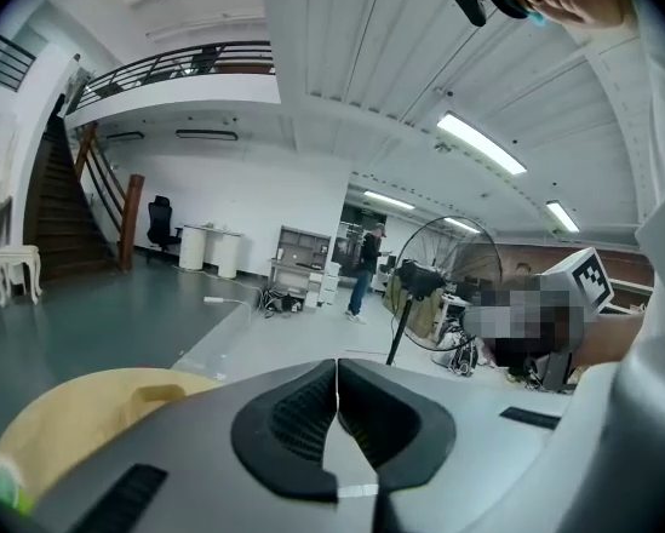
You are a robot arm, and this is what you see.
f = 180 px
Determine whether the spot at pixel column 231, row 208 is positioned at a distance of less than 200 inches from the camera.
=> Yes.
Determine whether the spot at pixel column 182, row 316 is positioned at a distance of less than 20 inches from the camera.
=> No.
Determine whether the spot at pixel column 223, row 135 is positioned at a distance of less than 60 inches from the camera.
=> No.
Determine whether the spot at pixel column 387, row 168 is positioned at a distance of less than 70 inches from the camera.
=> No.
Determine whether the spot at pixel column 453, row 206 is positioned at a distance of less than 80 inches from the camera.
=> No.
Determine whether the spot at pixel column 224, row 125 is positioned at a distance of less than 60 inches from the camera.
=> No.
